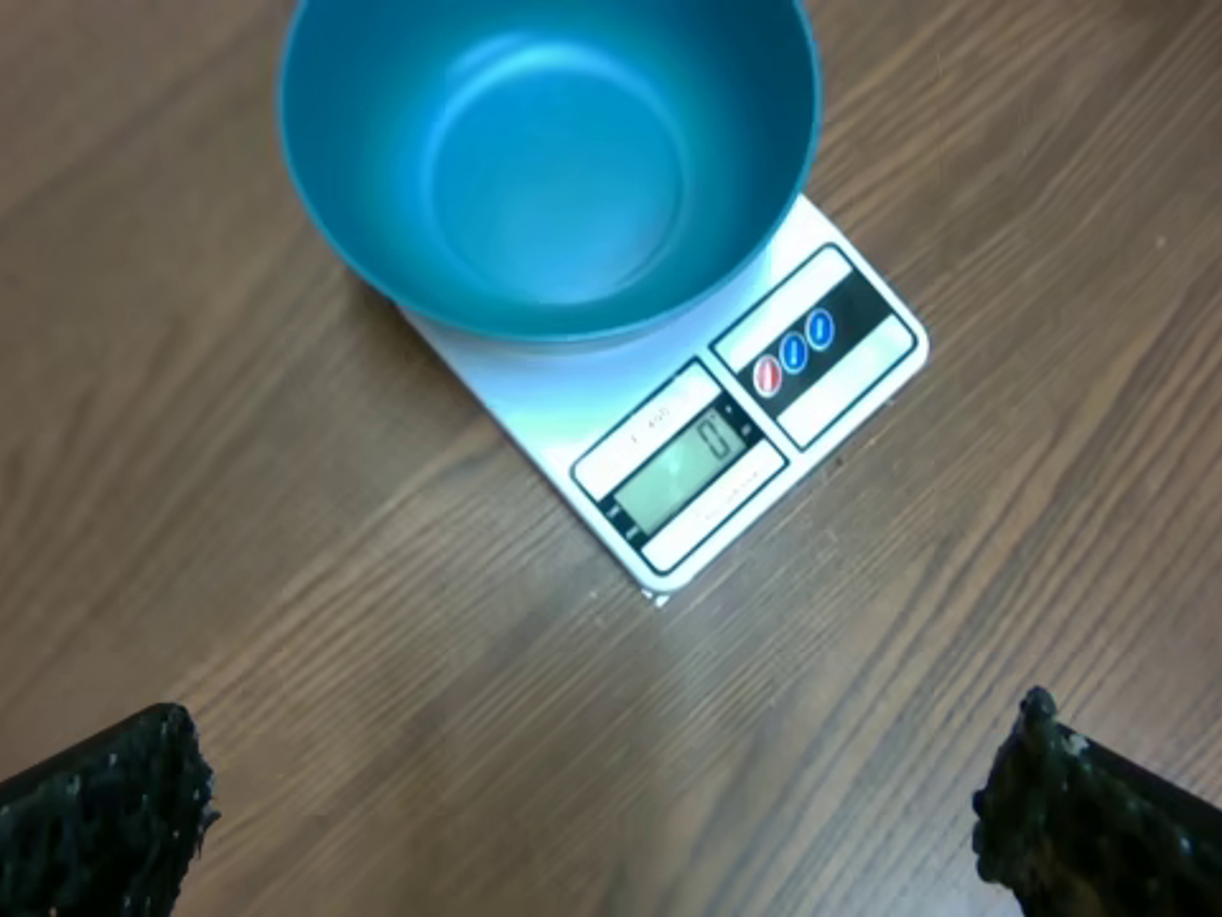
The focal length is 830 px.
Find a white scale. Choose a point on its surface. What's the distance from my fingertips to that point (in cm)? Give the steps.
Where the fingertips would meet: at (603, 753), depth ~ 9.5 cm
White scale: at (673, 421), depth ~ 31.8 cm
Ahead = object depth - fingertip depth = 31.8 - 9.5 = 22.3 cm
Right of the fingertips ~ 2.5 cm
Down from the fingertips ~ -4.8 cm
Straight-line distance = sqrt(ahead**2 + right**2 + down**2) = sqrt(22.3**2 + 2.5**2 + (-4.8)**2) = 22.9 cm
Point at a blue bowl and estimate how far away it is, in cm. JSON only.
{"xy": [548, 149], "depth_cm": 31.5}
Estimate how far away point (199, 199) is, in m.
0.35
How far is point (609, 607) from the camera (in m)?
0.33
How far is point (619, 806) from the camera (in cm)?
31.2
